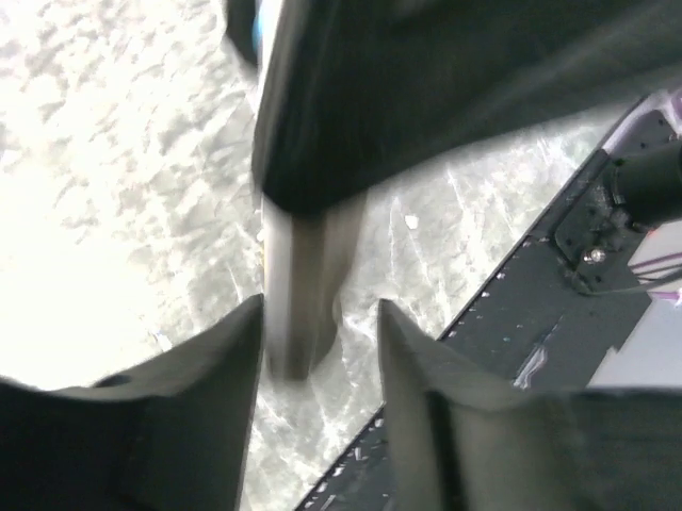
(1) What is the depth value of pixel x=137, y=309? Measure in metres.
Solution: 0.234 m
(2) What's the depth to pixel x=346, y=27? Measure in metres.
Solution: 0.045 m
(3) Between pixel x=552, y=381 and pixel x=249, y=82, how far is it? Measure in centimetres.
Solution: 30.6 cm
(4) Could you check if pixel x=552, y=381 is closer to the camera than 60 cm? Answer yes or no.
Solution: yes
